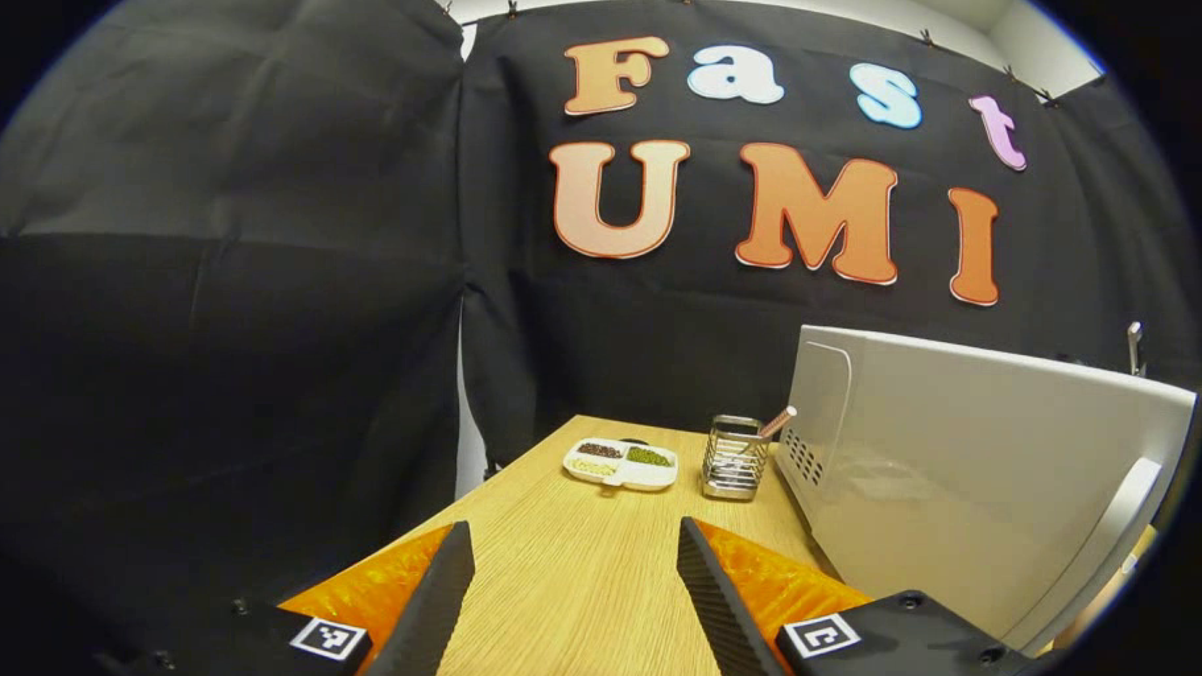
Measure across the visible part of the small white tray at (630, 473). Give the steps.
Physical size: about 14.9 cm
Edges: (564, 456), (677, 472)
Apparent size = sqrt((677 - 564)^2 + (472 - 456)^2) = 114 px
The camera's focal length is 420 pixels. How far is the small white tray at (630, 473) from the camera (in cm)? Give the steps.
Depth = focal length * physical size / apparent size = 420 * 14.9 / 114 = 54.9 cm
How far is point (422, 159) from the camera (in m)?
0.872
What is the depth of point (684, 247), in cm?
82.0
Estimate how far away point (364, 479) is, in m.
0.738
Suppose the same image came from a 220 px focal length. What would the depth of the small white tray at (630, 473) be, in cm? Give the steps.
Depth = focal length * physical size / apparent size = 220 * 14.9 / 114 = 28.8 cm
